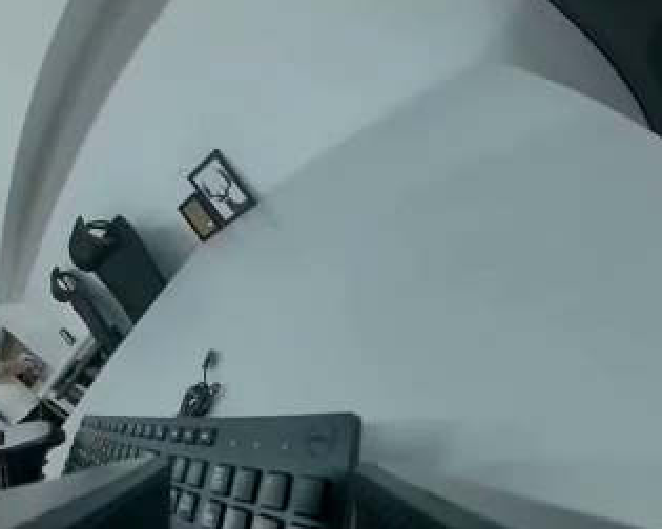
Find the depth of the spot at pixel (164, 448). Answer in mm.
About 170 millimetres from the camera.

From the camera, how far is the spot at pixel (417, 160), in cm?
Estimated at 38.4 centimetres.

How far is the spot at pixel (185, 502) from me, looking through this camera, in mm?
Around 127 millimetres.

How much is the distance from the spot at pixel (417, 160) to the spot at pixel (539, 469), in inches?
It's about 13.9 inches.

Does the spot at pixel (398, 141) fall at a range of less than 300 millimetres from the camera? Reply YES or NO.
NO

